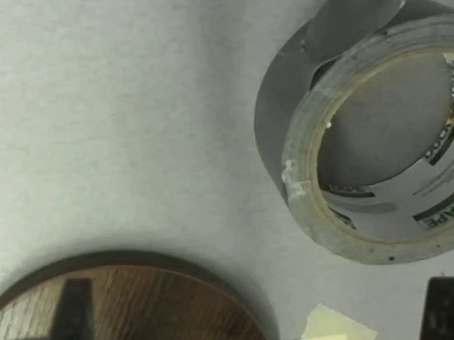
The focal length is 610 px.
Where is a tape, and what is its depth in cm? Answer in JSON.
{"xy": [396, 219], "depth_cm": 26.2}
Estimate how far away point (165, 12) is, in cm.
25.1
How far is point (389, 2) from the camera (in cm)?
20.7
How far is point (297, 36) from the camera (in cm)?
24.8
